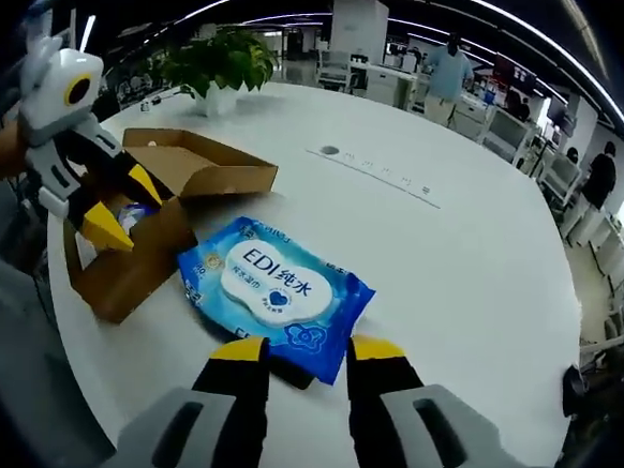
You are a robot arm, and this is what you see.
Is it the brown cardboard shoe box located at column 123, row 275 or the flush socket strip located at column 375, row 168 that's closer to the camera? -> the brown cardboard shoe box
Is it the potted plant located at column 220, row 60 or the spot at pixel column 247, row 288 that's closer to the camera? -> the spot at pixel column 247, row 288
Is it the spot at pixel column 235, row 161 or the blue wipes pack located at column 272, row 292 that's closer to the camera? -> the blue wipes pack located at column 272, row 292
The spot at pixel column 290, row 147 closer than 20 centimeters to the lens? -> no
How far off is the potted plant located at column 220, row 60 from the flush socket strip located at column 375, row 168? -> 20.9 inches
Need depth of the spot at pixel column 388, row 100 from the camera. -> 97.9 inches
